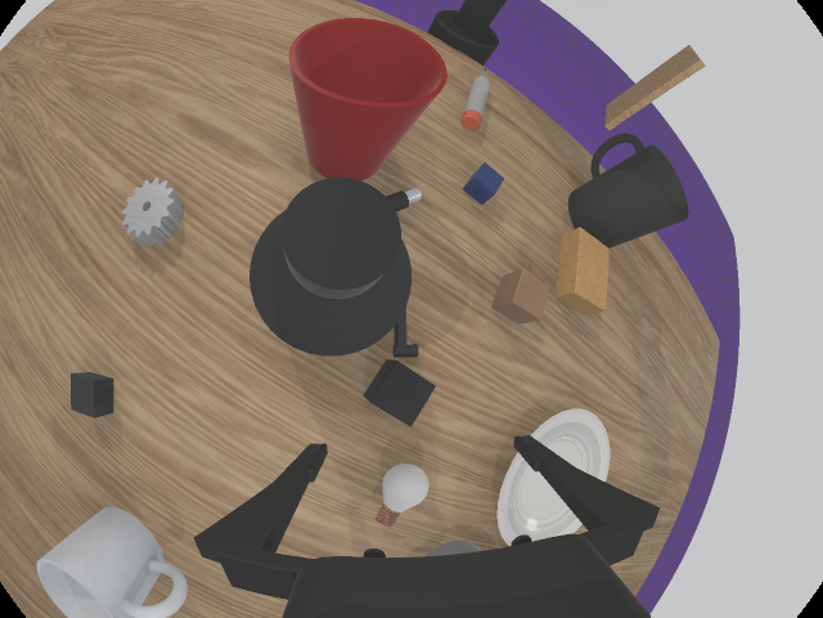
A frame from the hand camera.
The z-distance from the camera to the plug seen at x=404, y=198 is 0.209 m.
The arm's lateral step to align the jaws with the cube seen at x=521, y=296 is 0.076 m to the right.
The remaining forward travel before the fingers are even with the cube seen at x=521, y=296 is 0.065 m.
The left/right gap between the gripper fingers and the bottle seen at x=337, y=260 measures 0.026 m to the left.
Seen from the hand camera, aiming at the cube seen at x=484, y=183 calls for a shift up.
